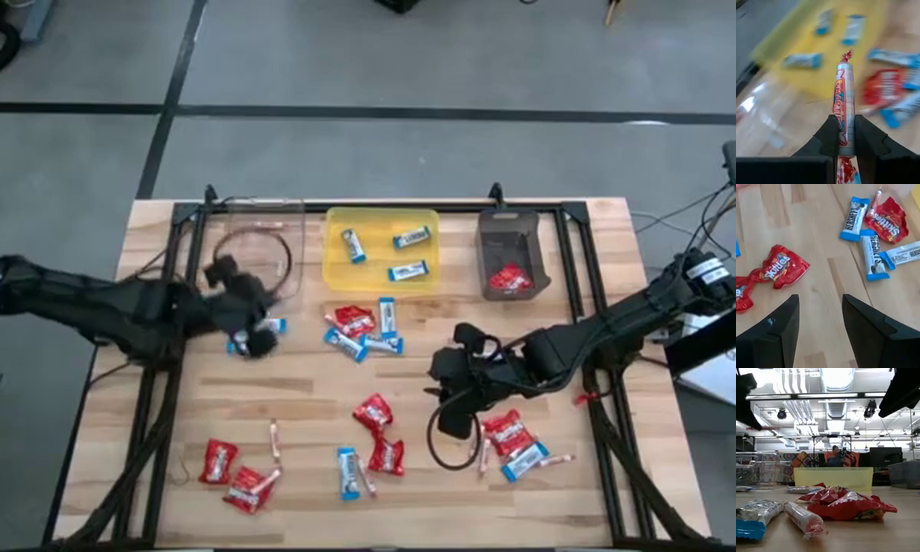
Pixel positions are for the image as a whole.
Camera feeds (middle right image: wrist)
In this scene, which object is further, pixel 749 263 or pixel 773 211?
pixel 773 211

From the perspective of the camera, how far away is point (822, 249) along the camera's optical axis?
28.5 centimetres

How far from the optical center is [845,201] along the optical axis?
325mm

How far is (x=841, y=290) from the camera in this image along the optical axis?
0.867ft

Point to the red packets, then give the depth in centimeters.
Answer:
(780, 265), 25.4 centimeters

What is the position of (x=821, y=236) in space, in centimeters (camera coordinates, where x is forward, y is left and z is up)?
(29.4, 1.2, 7.0)

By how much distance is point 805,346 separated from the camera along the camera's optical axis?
9.12 inches

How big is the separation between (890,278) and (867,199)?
6.06 inches

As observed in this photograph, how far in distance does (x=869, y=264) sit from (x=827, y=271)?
0.067m

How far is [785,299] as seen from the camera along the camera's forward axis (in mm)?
250

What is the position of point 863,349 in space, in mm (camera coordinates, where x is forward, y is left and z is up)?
(80, -16, -34)

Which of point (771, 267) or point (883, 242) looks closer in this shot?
point (771, 267)

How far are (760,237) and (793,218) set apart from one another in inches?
2.72

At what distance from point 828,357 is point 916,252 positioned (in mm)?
214

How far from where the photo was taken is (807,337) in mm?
236

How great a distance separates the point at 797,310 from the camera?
8.7 centimetres

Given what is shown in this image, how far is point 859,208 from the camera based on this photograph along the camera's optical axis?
12.14 inches
